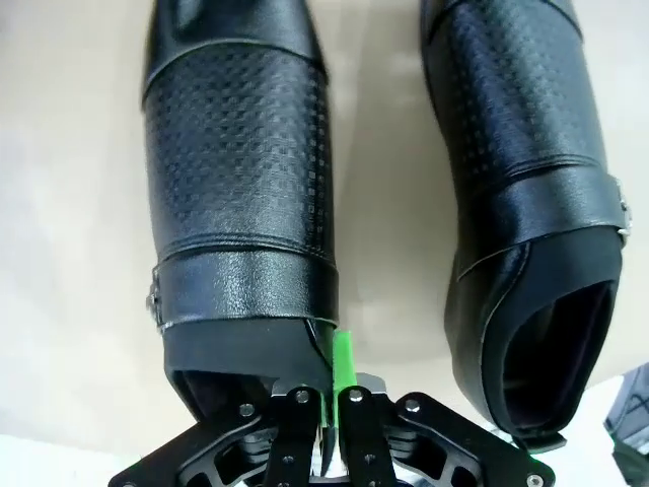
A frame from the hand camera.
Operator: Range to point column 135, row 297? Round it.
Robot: Approximately 22 cm
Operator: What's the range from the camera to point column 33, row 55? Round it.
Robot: Approximately 14 cm
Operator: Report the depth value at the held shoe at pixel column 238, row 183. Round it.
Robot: Approximately 12 cm
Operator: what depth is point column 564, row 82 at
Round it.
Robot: Approximately 11 cm
